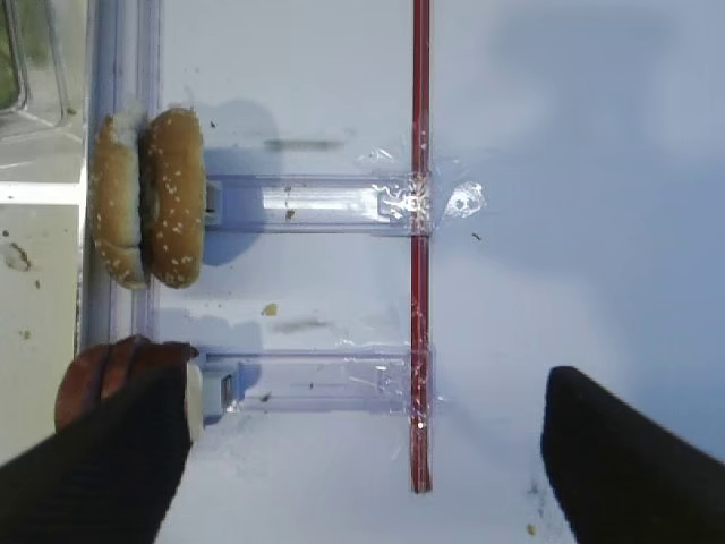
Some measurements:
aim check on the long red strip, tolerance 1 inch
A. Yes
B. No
B.
